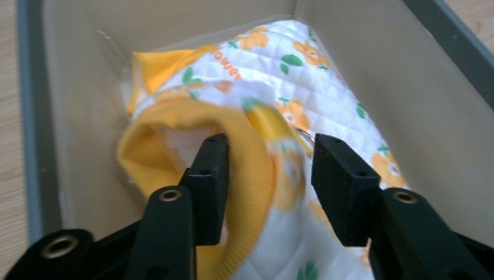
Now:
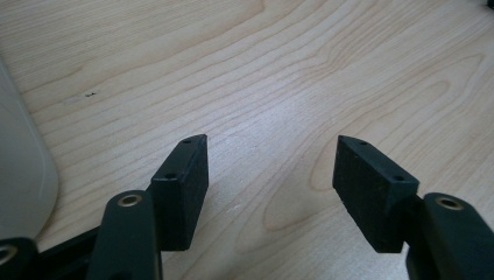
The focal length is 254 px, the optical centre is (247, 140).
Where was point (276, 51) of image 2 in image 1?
out of view
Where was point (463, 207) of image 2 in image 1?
on the gripper
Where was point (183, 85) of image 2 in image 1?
out of view
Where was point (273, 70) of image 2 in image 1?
out of view
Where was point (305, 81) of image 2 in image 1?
out of view
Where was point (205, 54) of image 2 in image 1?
out of view
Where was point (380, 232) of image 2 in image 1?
on the gripper
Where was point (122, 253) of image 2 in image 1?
on the gripper
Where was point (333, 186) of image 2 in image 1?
on the gripper
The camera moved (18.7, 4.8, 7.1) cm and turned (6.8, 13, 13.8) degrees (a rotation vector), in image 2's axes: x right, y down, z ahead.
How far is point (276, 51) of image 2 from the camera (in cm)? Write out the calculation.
In image 1: out of view, so can't triangulate
Estimated depth ≈ 16.3 cm
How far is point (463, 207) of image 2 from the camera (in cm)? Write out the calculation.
In image 1: it moves with the camera, so can't triangulate
Estimated depth ≈ 6.2 cm
